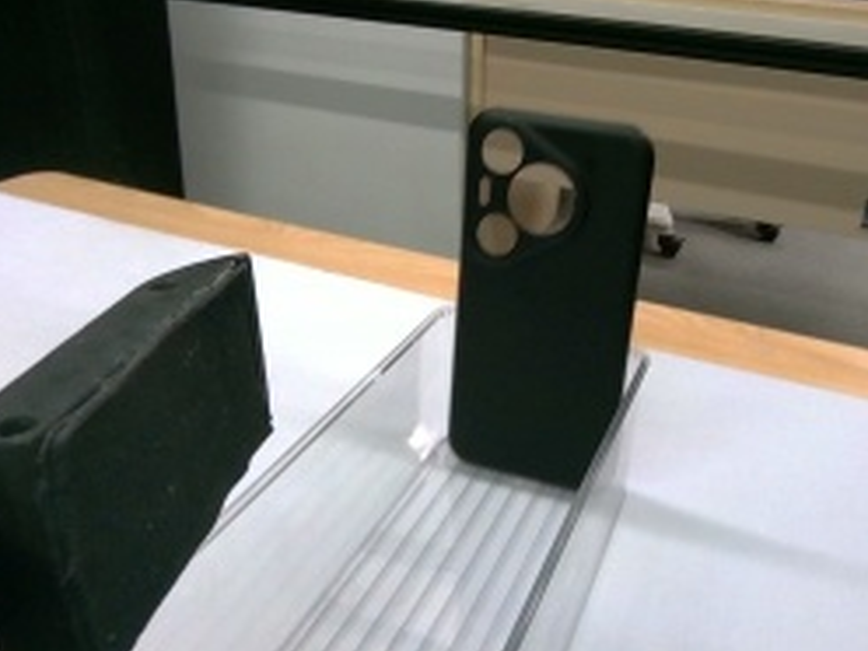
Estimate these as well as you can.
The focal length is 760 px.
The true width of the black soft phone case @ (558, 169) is 0.074 m.
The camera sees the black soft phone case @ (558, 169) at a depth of 0.300 m.
